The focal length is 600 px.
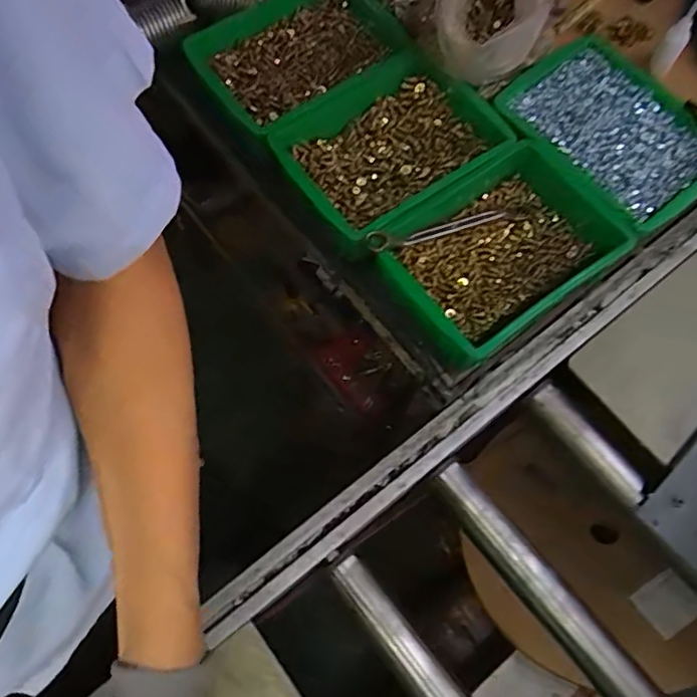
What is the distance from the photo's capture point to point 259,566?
0.60 metres

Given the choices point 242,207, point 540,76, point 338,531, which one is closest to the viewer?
point 338,531

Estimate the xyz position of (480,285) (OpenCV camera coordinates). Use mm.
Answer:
(153, -73, 695)

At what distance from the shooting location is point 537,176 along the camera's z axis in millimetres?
728

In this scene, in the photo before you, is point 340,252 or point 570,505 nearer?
point 340,252

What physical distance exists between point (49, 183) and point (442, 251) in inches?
19.69

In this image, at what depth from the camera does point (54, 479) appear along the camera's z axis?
0.35 meters

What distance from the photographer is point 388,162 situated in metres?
0.75

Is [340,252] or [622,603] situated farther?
[622,603]

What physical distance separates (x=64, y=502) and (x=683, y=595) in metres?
0.75

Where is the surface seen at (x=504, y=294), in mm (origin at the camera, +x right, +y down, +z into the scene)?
(180, -62, 690)

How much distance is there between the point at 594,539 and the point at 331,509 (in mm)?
436

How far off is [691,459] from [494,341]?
0.27 meters

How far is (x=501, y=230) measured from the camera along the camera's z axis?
2.356ft

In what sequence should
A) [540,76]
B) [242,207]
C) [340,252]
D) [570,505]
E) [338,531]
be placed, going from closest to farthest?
[338,531]
[340,252]
[540,76]
[570,505]
[242,207]

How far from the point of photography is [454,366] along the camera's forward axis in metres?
0.67

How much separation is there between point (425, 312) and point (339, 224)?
136 millimetres

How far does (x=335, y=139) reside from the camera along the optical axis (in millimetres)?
743

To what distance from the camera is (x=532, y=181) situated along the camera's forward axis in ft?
2.40

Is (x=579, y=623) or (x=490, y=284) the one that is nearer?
(x=579, y=623)

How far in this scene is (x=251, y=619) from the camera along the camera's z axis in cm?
58.3

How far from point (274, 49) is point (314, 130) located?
0.14 meters

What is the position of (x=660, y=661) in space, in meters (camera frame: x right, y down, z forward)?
(0.383, 0.384, 0.735)
